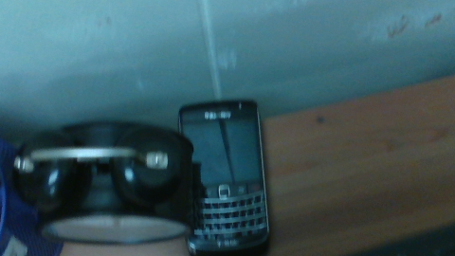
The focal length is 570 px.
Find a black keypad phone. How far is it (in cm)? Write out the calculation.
Pixel: (225, 181)
Opposite edges: (218, 102), (230, 251)
Size in pixels = √((230 − 218)² + (251 − 102)²) = 149 px
Physical size ≈ 9.7 cm
Depth = focal length × physical size ÷ size in pixels = 570 × 9.7 ÷ 149 = 37.1 cm
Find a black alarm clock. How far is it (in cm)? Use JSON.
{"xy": [104, 181], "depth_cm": 29.2}
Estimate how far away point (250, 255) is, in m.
0.36
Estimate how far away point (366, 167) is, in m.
0.38
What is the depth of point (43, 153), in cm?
28.4
